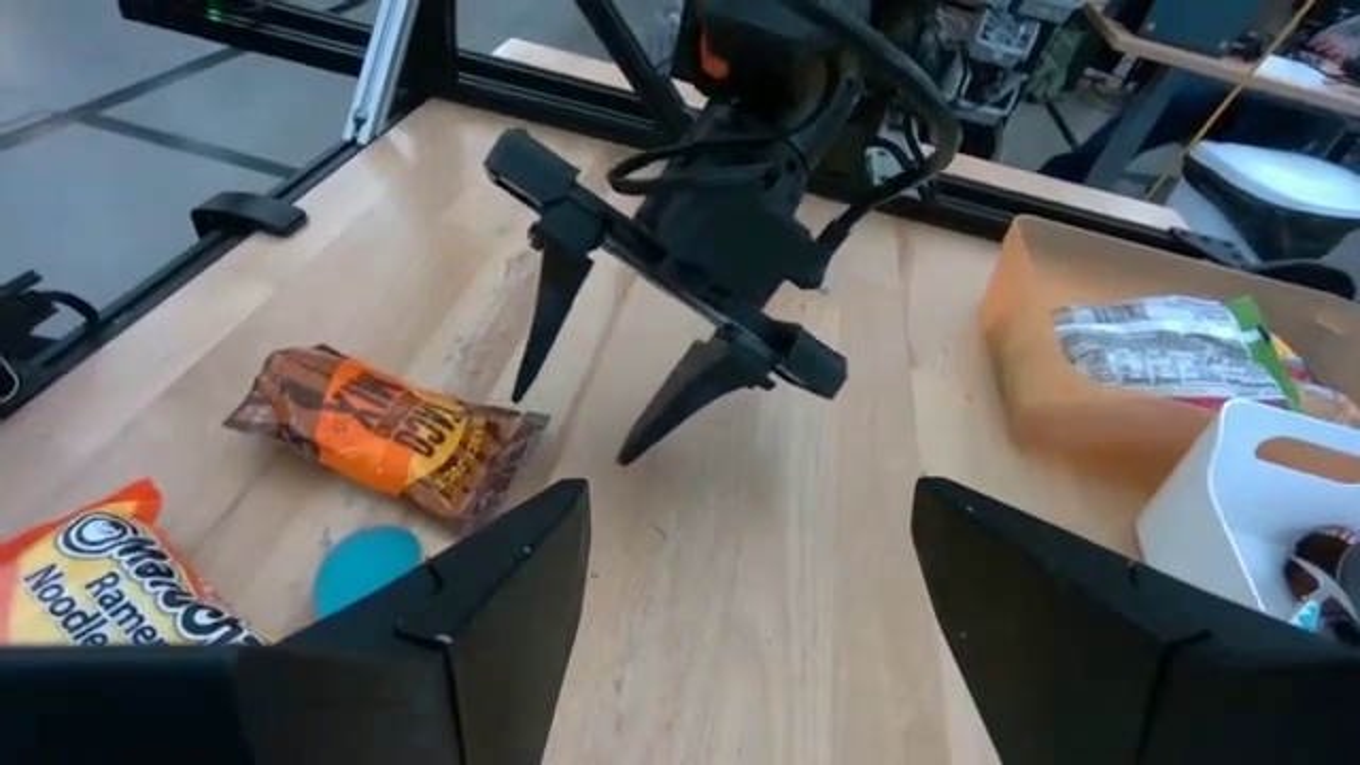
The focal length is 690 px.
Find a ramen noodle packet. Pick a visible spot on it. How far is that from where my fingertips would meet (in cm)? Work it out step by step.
Where the fingertips would meet: at (751, 502), depth ~ 10.9 cm
Ramen noodle packet: at (432, 447), depth ~ 30.5 cm
Forward = object depth - fingertip depth = 30.5 - 10.9 = 19.6 cm
Right of the fingertips ~ -12.3 cm
Down from the fingertips ~ 0.9 cm
Total distance = sqrt(forward**2 + right**2 + down**2) = sqrt(19.6**2 + (-12.3)**2 + 0.9**2) = 23.2 cm
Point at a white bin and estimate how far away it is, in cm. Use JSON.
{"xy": [1267, 508], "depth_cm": 36.5}
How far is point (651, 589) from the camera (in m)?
0.295
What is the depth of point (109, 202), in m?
1.716
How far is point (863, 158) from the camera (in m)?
0.581
